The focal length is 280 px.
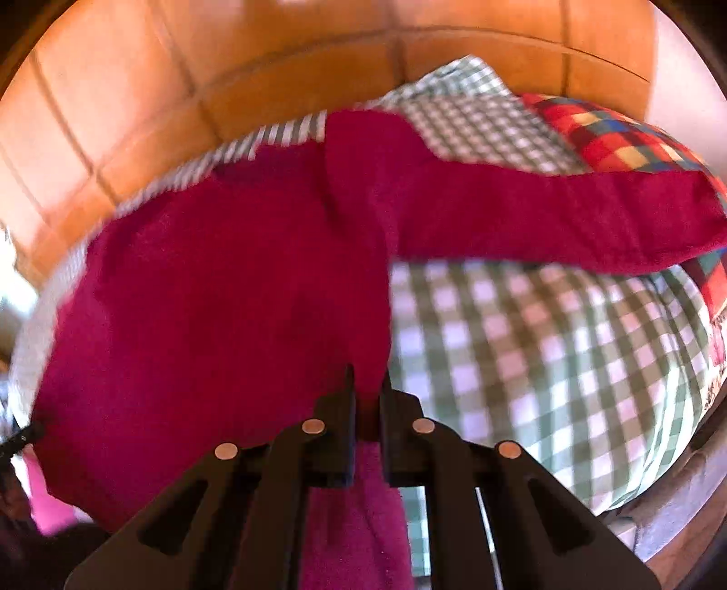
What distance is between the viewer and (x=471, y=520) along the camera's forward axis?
4.0 centimetres

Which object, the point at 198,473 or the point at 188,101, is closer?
the point at 198,473

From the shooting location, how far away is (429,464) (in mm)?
62

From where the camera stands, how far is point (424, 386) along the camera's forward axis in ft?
0.60

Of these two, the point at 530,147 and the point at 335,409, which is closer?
the point at 335,409

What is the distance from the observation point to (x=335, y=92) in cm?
43.5

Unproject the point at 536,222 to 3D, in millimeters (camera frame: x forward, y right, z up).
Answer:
(196, 150, 68)

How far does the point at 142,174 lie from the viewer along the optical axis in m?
0.50

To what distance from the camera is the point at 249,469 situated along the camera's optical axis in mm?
62

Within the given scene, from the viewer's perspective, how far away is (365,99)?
45.1 cm

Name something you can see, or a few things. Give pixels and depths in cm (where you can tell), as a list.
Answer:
- bright multicoloured plaid cloth (623, 140)
- sleeve (567, 213): 19.6 cm
- checked cloth (545, 354)

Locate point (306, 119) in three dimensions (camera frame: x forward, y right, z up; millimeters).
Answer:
(457, -103, 360)

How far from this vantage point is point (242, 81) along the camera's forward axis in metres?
0.38

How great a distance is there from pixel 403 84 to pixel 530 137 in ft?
0.90

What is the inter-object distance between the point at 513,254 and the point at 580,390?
0.386 ft

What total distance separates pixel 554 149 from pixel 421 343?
0.36 meters

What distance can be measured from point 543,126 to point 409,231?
1.156ft
